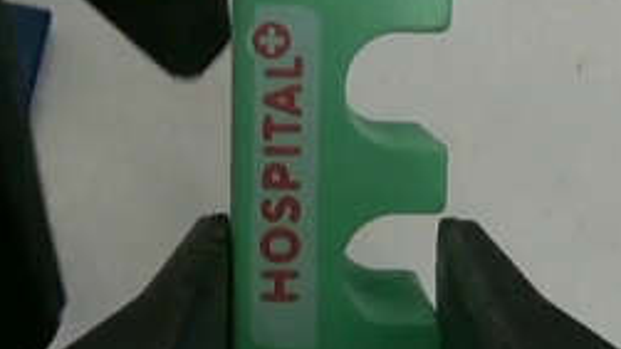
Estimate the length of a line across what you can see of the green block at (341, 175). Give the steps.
Physical size: about 2.9 cm
Edges: (233, 173), (445, 177)
Size in the image = sqrt((445 - 233)^2 + (177 - 173)^2) = 212 px
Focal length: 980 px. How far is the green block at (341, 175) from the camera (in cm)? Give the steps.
Distance from the camera = focal length * physical size / size in the image = 980 * 2.9 / 212 = 13.4 cm
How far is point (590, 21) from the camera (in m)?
0.393
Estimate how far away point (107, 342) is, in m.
0.094
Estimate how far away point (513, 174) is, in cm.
35.4
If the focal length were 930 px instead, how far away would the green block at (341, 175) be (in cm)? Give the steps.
Distance from the camera = focal length * physical size / size in the image = 930 * 2.9 / 212 = 12.7 cm
